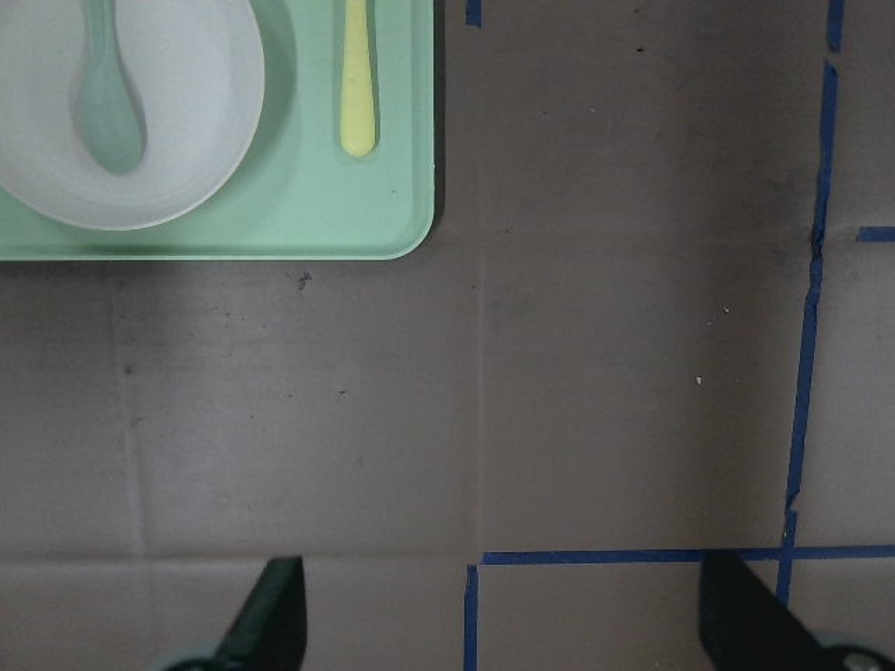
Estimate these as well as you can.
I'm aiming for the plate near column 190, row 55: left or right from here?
In the photo, the plate near column 190, row 55 is found to the left of the gripper.
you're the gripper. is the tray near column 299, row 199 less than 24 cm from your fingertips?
No
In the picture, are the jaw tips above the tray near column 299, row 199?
No.
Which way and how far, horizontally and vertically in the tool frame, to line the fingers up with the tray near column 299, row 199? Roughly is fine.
The in-plane displacement from the gripper axis to the tray near column 299, row 199 amounts to 11 cm left and 12 cm up.
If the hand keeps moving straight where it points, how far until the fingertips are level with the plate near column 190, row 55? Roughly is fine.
In the gripper's forward direction, the gap from the tips to the plate near column 190, row 55 measures 27 cm.
